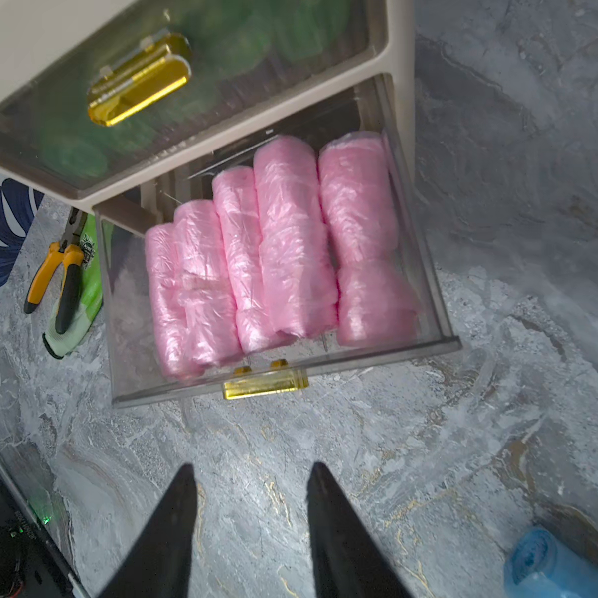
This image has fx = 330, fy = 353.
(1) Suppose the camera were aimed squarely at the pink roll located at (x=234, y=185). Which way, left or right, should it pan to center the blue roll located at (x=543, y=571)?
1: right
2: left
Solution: 1
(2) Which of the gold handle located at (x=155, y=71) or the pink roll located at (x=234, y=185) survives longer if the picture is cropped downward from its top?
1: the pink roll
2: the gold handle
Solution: 1
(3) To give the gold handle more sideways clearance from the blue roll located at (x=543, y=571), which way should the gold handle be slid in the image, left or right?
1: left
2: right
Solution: 1
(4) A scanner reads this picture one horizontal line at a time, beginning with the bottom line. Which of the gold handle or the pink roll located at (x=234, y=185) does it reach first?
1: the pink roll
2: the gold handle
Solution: 1
